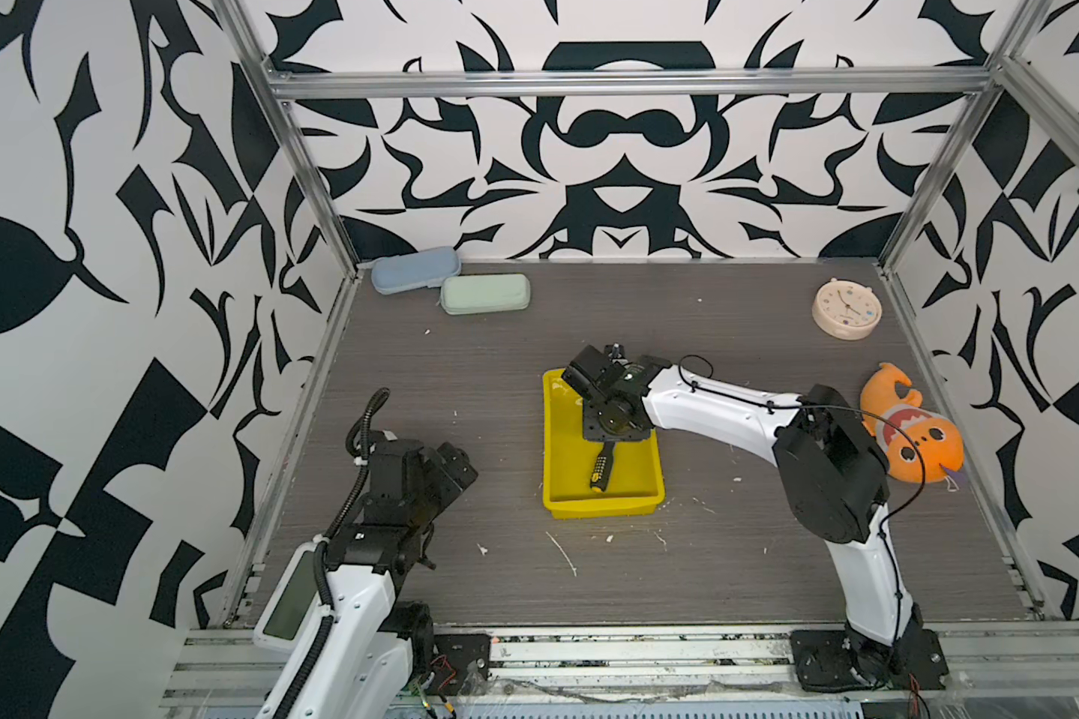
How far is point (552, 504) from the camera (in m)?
0.827
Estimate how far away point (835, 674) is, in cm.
74.3
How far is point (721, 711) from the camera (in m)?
0.722
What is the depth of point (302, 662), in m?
0.472
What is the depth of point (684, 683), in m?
0.746
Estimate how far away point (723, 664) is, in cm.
76.4
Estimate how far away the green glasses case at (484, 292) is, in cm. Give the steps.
Physical size ≈ 19.1 cm
Edge pixels: (437, 296), (531, 289)
Size in pixels = √((531 − 437)² + (296 − 289)²) = 94 px
Focal length ≈ 570 px
Depth = focal length × physical size / size in pixels = 570 × 19.1 / 94 = 115.8 cm
